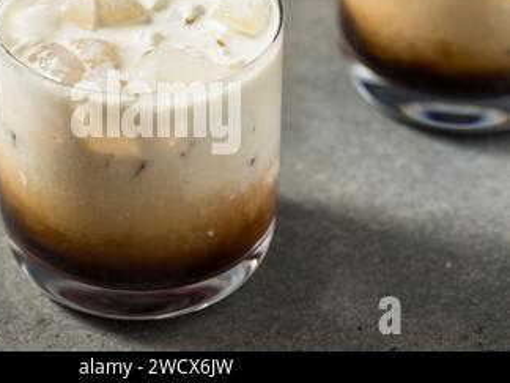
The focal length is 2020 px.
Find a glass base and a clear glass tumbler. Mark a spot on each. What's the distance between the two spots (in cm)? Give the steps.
Glass base: at (144, 297), depth: about 61.0 cm
Clear glass tumbler: at (134, 182), depth: about 58.2 cm
Gap across the image: about 3.6 cm
Depth gap = 61.0 - 58.2 = 2.8 cm
Total distance = sqrt(gap across the image^2 + depth gap^2) = sqrt(3.6^2 + 2.8^2) = 4.6 cm
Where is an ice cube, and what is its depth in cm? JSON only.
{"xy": [175, 68], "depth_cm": 58.0}
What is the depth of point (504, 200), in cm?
67.2
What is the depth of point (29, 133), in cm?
59.1
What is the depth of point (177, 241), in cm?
59.7
